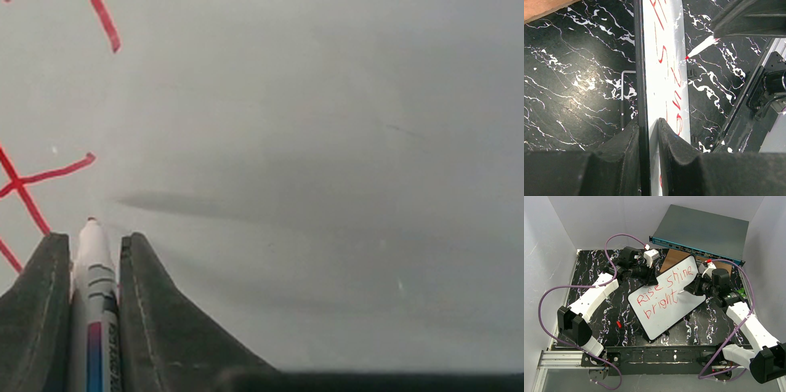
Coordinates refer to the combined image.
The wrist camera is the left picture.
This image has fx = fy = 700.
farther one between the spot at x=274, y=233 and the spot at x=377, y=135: spot at x=274, y=233
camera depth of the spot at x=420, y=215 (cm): 23
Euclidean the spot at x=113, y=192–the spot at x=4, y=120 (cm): 4
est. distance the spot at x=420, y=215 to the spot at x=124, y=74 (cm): 10
